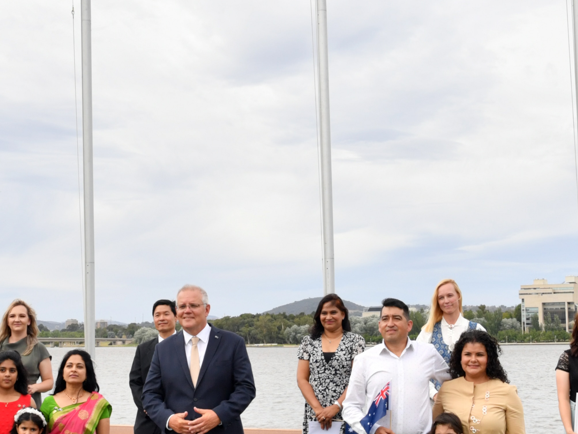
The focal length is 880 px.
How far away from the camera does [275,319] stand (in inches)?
512

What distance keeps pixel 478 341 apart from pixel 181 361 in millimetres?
1835

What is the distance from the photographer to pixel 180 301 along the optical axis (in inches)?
212

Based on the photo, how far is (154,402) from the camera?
545 cm

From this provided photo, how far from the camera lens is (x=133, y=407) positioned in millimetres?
37926

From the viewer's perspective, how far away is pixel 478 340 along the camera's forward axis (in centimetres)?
489

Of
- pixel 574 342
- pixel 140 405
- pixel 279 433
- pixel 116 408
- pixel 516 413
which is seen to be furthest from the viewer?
pixel 116 408

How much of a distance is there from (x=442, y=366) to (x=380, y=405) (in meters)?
0.49

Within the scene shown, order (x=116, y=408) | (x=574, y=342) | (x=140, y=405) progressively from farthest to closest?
(x=116, y=408) > (x=140, y=405) > (x=574, y=342)

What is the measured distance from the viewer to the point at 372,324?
8.50m

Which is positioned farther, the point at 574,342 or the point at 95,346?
the point at 95,346

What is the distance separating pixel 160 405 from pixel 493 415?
2027 mm

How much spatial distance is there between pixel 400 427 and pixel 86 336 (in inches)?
170

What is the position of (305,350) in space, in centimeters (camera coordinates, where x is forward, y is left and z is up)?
(656, -13, -100)

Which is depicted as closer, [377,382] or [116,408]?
[377,382]

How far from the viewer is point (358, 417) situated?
4976 mm

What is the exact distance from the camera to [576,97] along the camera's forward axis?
7.48m

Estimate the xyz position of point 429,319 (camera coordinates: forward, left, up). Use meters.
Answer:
(6.24, -1.01, -0.74)

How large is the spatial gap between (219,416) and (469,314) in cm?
231

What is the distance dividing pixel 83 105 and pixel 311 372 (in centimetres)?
408

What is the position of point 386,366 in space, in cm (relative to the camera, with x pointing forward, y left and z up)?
(498, -56, -85)

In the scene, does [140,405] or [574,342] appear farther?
[140,405]

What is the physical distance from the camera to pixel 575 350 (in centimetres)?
589
